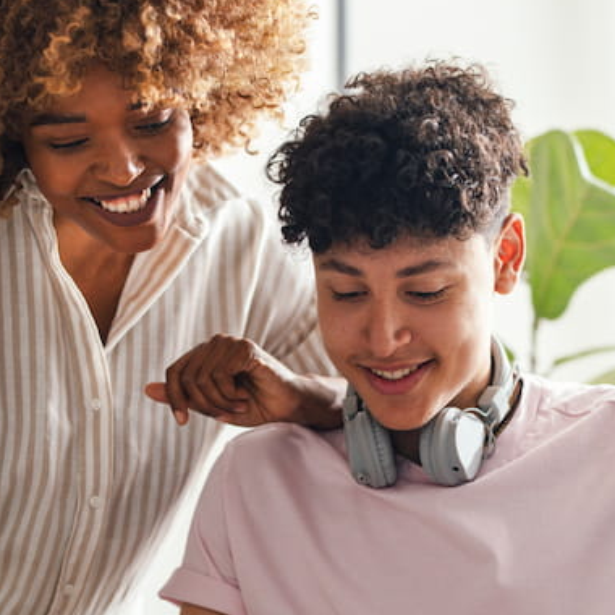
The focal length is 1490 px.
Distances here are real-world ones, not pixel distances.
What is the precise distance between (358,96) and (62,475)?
1.91ft

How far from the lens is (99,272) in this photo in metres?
1.87

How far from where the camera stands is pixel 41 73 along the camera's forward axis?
1.63m

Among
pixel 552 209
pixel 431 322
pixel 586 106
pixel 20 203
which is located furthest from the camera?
pixel 586 106

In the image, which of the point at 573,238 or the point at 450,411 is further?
the point at 573,238

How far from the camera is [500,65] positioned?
3.74 m

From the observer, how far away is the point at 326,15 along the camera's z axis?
3777mm

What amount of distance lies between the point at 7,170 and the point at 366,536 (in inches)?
24.4

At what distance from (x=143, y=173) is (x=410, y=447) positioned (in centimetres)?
42

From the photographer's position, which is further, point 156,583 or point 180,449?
point 156,583

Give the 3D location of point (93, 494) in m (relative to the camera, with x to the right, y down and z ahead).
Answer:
(-0.26, 0.23, 1.79)

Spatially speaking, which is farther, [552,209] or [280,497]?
[552,209]

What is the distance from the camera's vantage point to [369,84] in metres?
1.63

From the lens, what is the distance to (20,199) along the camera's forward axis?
182 centimetres

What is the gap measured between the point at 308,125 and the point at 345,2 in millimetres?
2281

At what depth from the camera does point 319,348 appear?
1.93 meters

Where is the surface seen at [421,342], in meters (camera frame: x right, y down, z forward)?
(0.12, 0.04, 1.53)

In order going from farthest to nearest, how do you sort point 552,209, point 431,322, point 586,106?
point 586,106 > point 552,209 > point 431,322

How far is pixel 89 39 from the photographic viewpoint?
162cm

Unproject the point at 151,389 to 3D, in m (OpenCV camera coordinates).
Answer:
(-0.18, 0.09, 1.68)

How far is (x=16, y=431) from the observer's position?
1.77 metres

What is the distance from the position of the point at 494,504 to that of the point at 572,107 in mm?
2309

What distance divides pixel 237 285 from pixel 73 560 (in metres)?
0.41
